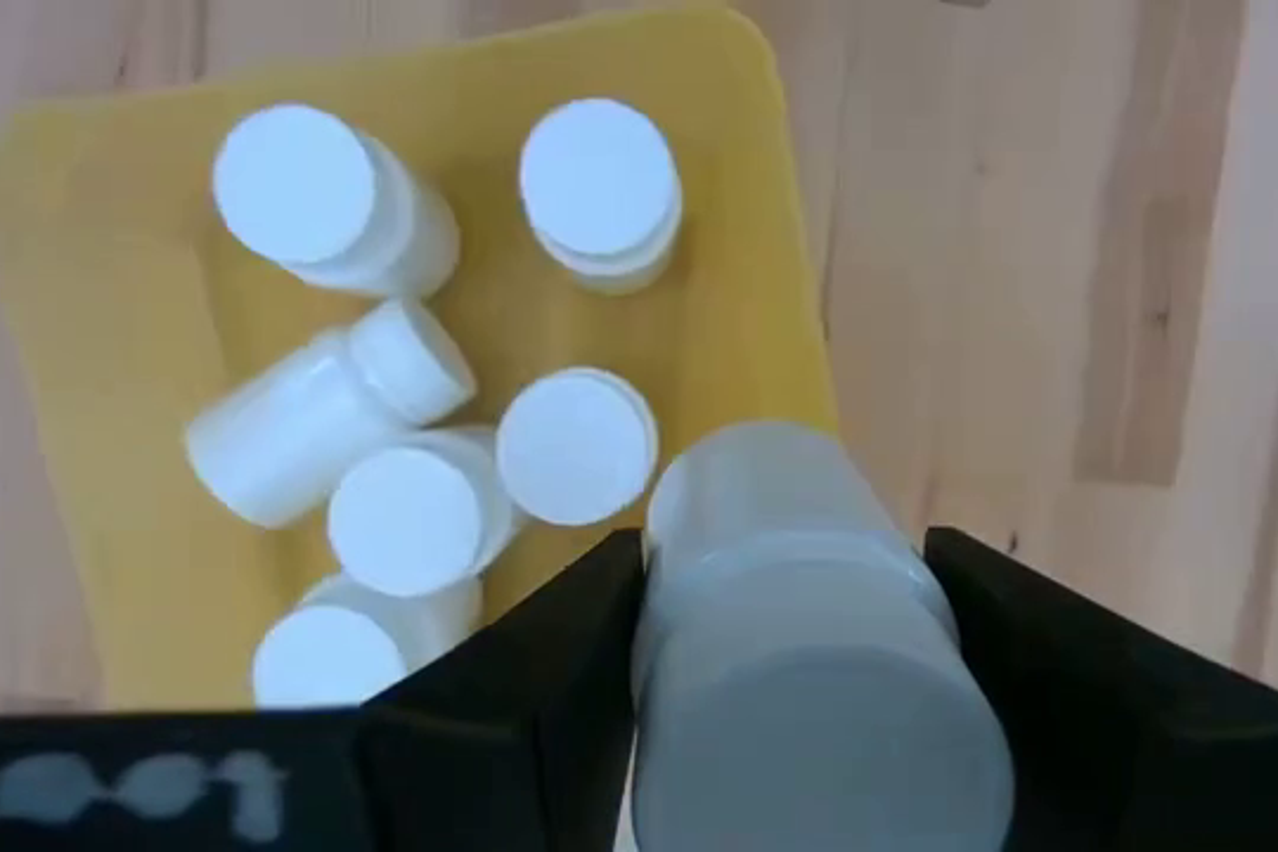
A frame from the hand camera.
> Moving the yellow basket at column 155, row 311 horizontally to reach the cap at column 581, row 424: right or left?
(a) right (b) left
a
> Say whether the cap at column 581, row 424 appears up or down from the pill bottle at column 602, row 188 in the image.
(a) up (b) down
b
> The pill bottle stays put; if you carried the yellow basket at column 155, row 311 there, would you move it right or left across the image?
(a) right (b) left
a
